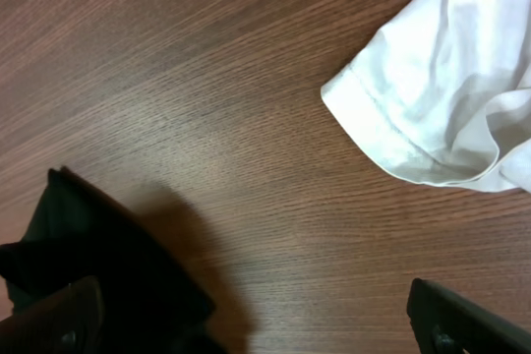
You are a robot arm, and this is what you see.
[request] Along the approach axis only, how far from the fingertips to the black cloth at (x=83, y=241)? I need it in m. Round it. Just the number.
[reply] 0.16
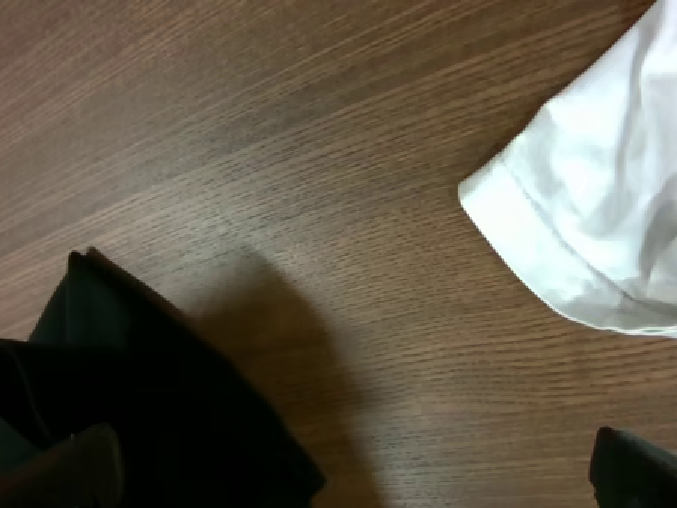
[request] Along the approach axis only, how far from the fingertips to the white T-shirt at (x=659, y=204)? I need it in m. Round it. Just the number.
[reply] 0.10
